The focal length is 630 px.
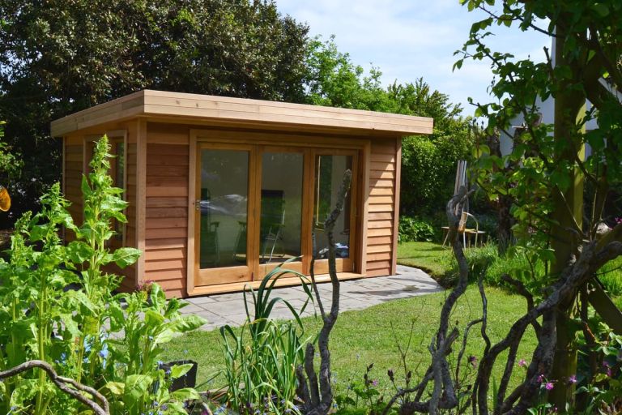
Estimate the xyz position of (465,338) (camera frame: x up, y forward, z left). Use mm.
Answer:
(-415, 1989, -490)

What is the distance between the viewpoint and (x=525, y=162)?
2.78m

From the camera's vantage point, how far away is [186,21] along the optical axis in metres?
16.5

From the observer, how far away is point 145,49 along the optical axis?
1636cm

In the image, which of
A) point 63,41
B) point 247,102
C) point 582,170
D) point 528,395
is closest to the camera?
point 528,395

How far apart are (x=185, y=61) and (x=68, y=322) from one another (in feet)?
48.7

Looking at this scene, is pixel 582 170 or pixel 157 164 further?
pixel 157 164

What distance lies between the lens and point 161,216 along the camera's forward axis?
7.59m

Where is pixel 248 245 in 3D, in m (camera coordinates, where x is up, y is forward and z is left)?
(-0.51, 8.43, 0.84)

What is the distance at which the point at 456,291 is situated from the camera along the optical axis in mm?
1623

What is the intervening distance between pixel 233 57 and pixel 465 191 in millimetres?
15962

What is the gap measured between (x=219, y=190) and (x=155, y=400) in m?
6.09

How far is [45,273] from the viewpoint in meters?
2.10

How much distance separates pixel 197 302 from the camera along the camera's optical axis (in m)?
7.49

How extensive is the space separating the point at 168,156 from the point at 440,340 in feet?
20.8

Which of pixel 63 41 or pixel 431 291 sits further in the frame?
pixel 63 41

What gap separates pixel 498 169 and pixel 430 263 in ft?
25.8

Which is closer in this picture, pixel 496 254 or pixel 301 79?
pixel 496 254

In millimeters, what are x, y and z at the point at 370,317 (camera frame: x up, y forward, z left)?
(-1186, 6770, -643)

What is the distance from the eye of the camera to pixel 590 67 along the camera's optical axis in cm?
239

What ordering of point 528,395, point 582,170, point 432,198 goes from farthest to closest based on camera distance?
1. point 432,198
2. point 582,170
3. point 528,395

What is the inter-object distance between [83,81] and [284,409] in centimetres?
1321

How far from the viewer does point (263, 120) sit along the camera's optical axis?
752cm
